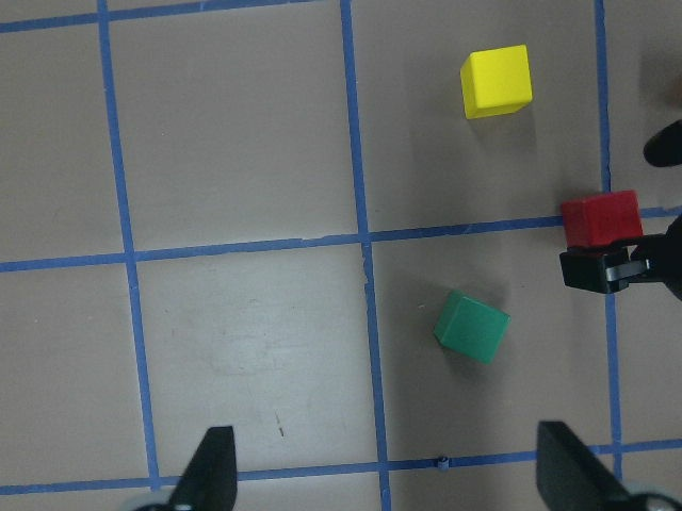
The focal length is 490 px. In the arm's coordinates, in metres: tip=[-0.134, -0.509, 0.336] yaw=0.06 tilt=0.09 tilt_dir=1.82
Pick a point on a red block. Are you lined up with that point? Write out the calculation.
Red block: at (598, 220)
Where the gripper would land: (365, 305)
Gap right in the image ≈ 0.207 m
Gap up in the image ≈ 0.080 m
Image right, in the arm's axes = (cos(yaw), sin(yaw)) = (cos(0.06), sin(0.06)) = (0.998, 0.060)
Image up, in the arm's axes = (-sin(yaw), cos(yaw)) = (-0.060, 0.998)
Move = gap right * image right + gap up * image up = 0.207 * (0.998, 0.060) + 0.080 * (-0.060, 0.998) = (0.202, 0.092) m
New position = tip + move = (-0.134, -0.509) + (0.202, 0.092) = (0.068, -0.417) m
Length of the move = sqrt(0.202^2 + 0.092^2) = 0.222 m
Lined up (within 0.02 m)? 0.222 >= 0.02, so no
